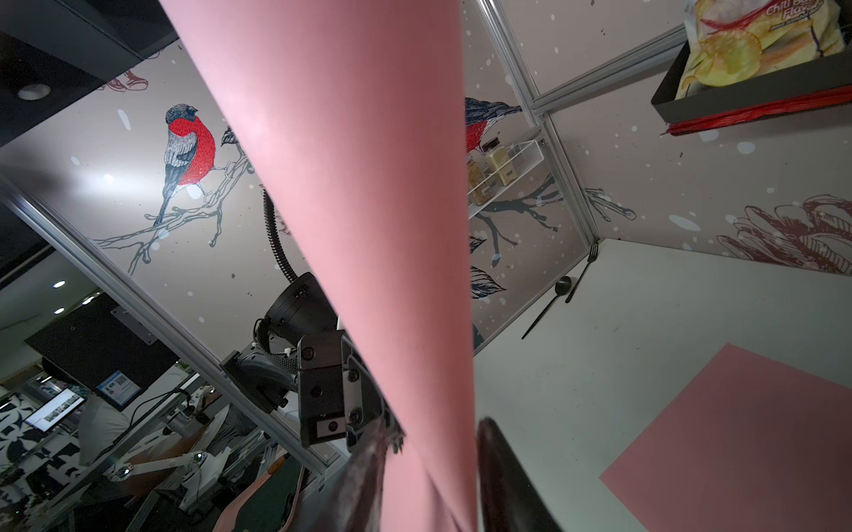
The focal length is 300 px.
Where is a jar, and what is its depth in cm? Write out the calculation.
Position in the image: (495, 152)
Edge pixels: (488, 141), (510, 182)
Span in pixels = √((510 - 488)² + (182 - 141)²) = 47 px
Actual span ≈ 10.7 cm
Distance from the camera = focal length × actual span / span in pixels = 300 × 10.7 / 47 = 68.3 cm
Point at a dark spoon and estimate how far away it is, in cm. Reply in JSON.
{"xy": [563, 285], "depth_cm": 80.5}
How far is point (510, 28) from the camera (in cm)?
74.5
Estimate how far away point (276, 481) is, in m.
0.907
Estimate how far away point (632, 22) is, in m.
0.533
